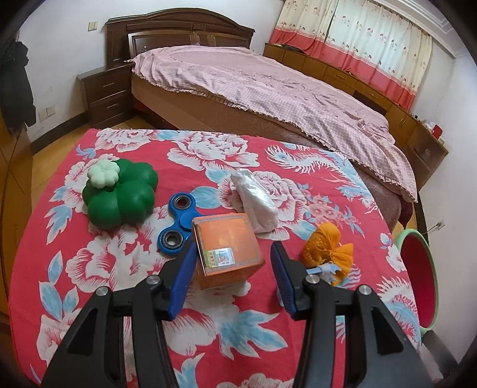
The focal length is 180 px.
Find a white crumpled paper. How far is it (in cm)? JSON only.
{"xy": [253, 200], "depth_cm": 18.5}
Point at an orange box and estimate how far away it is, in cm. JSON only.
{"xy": [228, 251], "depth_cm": 11.8}
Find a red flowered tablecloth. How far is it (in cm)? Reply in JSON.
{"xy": [89, 269], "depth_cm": 12.4}
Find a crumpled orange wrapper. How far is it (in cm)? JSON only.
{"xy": [326, 246], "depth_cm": 16.8}
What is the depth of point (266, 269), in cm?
16.5
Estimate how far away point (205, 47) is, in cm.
138.3
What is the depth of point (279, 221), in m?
0.21
